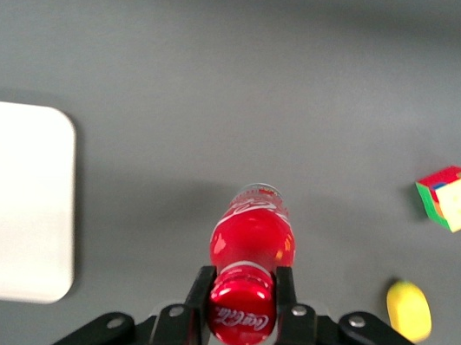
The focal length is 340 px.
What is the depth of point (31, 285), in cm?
42.9
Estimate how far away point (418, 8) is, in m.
0.392
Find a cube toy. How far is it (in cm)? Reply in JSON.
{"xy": [453, 198], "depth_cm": 38.3}
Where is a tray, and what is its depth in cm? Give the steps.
Location: (24, 205)
Edge pixels: (28, 105), (28, 302)
Size in pixels = 302 - 105 = 197 px
Actual size ~ 25.5 cm
Depth = focal length * actual size / size in pixels = 340 * 25.5 / 197 = 44.0 cm
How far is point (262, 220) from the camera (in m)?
0.182
